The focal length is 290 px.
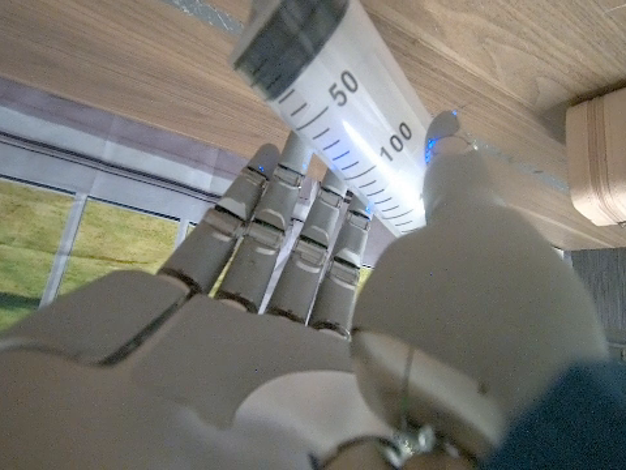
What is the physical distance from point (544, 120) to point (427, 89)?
138mm

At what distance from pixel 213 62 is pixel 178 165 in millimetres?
208

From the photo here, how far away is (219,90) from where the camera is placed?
0.355m

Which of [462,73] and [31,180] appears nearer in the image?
[462,73]

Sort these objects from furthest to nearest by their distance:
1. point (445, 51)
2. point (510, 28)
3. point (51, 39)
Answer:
point (51, 39) > point (445, 51) > point (510, 28)

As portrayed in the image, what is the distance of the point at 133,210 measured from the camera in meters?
0.441

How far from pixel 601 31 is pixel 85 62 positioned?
48.7 centimetres

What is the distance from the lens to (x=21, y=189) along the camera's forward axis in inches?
15.64

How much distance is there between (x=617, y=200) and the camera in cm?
24.1

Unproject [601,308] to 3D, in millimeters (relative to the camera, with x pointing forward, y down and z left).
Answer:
(1520, 375, -1587)

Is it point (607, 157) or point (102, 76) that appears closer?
point (607, 157)

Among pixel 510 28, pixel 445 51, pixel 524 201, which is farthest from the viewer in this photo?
pixel 524 201

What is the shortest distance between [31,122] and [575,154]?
25.20 inches

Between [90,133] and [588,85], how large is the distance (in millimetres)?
594

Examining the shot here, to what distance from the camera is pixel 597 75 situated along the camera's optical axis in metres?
0.246

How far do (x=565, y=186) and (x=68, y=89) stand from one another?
71.8 centimetres

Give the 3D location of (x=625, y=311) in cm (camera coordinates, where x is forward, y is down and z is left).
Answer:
(143.4, 36.8, -162.5)

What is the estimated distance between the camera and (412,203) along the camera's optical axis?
13.1cm

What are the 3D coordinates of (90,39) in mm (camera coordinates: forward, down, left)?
(310, -181, 223)

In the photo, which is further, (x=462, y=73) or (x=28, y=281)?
(x=28, y=281)

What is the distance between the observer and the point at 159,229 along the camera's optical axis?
0.450m

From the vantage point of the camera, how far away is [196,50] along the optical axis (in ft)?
0.977

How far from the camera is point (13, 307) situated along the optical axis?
0.375 meters
